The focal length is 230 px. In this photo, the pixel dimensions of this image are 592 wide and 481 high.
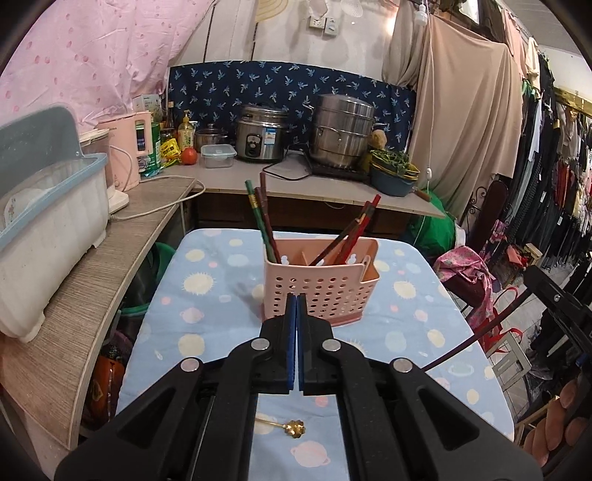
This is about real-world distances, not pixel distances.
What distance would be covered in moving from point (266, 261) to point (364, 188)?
0.774m

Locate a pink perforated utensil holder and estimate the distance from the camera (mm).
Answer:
[320, 283], 314 mm

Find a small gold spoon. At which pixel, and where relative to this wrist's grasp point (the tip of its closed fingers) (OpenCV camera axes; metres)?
[285,427], offset (-0.015, 0.215, 0.095)

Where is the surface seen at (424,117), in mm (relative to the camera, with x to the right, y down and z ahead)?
(730, -701, 1019)

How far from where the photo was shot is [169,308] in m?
0.356

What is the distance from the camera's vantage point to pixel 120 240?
38.3cm

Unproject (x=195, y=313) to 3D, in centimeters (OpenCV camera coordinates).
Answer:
(-17.9, 13.0, 36.1)

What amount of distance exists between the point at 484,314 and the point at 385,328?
1.084 metres

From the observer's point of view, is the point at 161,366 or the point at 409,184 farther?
the point at 409,184

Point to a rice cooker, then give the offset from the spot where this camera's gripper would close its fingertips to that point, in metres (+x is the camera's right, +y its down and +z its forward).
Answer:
(261,135), offset (-0.153, -0.488, 0.777)

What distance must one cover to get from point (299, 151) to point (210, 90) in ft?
2.116

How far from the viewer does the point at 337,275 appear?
1.018ft

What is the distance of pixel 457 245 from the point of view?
105.0cm

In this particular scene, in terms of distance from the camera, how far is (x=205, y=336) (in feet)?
1.077

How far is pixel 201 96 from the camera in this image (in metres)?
1.001

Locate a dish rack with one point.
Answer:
(44,222)

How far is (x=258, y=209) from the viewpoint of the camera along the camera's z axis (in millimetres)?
305

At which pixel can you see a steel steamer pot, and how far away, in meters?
(342, 131), 0.843 meters

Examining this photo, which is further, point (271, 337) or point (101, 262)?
point (101, 262)

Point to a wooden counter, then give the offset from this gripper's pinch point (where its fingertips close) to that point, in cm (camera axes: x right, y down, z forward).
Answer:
[111, 252], offset (-37.6, -1.0, 21.9)

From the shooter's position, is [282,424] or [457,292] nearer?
[282,424]

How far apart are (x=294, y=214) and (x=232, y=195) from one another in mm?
258

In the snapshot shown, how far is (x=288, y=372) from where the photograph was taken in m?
0.069
